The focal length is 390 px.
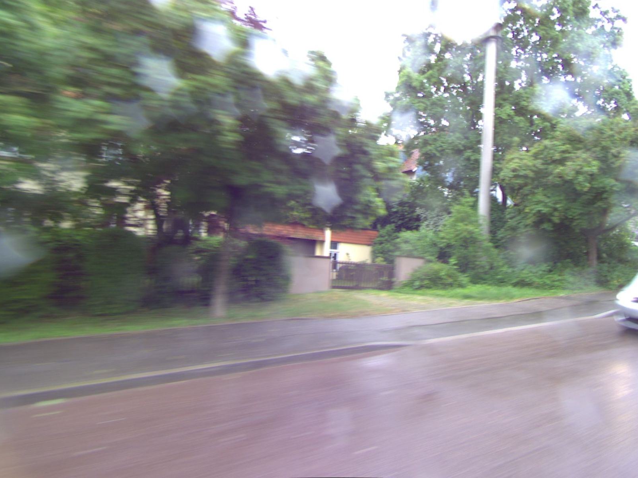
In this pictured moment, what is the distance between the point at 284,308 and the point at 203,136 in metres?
3.45

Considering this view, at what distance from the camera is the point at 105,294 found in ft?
26.8

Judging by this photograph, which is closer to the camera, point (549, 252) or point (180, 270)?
point (180, 270)

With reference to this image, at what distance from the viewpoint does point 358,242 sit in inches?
932

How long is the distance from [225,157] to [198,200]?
70.0 inches

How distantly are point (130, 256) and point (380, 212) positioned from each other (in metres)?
5.67

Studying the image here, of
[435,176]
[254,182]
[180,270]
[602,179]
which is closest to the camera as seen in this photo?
[254,182]

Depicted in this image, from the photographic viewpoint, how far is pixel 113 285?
8146mm

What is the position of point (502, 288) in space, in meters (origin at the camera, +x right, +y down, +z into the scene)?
(5.15, 1.34, 10.72)

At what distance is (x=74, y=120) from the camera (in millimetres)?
5006

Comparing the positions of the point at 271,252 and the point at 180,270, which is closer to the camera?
the point at 180,270

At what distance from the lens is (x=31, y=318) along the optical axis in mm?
7376

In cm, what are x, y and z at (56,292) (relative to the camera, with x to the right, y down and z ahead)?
(-577, 114, 898)

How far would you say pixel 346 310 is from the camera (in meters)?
7.94

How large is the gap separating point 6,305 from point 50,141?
371 centimetres

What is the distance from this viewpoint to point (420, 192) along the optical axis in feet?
85.6

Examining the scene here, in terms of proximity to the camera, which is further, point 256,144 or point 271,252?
point 271,252

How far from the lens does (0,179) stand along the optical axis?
5.17m

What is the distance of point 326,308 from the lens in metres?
7.90

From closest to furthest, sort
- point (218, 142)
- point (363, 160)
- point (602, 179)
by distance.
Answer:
1. point (218, 142)
2. point (363, 160)
3. point (602, 179)

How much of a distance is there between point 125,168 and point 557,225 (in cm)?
1345

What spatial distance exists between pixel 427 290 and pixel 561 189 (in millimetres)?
5732

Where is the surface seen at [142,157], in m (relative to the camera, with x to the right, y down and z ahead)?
(-3.15, -1.40, 7.24)
